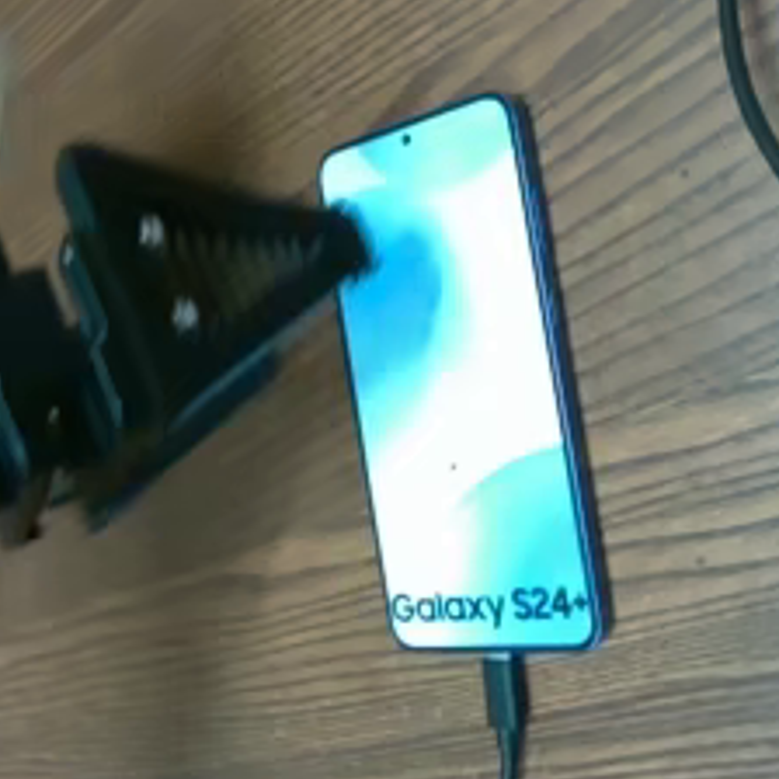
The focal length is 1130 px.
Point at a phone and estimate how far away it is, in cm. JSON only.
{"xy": [453, 314], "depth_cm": 33.1}
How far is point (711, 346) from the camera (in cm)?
29.4
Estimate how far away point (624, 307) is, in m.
0.308
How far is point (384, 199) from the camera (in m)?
0.343
